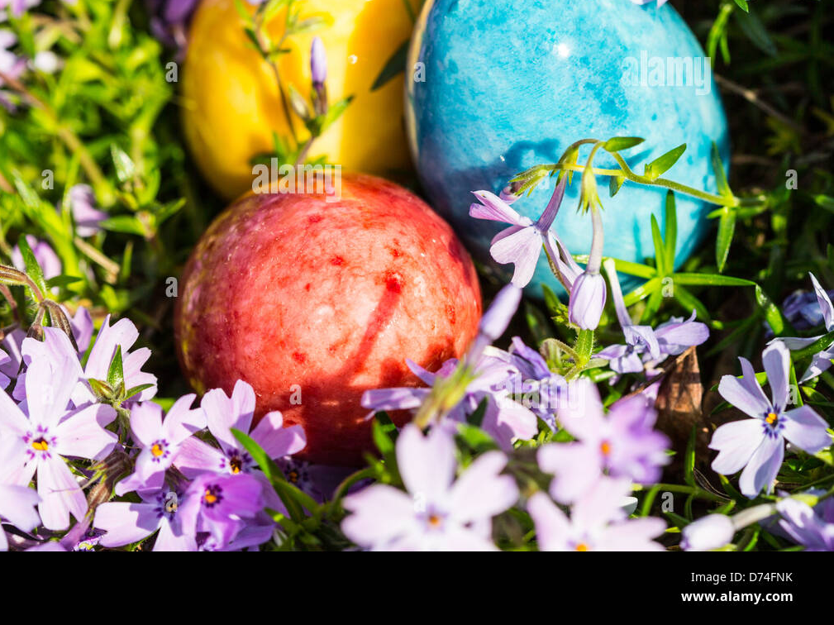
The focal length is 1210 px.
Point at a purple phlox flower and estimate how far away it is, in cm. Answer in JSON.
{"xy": [53, 427], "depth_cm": 14.5}
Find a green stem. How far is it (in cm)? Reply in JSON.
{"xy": [650, 182], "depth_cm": 15.0}
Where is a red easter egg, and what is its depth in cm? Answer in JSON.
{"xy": [325, 302], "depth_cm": 15.3}
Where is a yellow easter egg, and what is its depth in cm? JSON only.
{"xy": [346, 34], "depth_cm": 17.7}
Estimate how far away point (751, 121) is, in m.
0.19
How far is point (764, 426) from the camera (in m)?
0.15
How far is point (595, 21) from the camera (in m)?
0.16
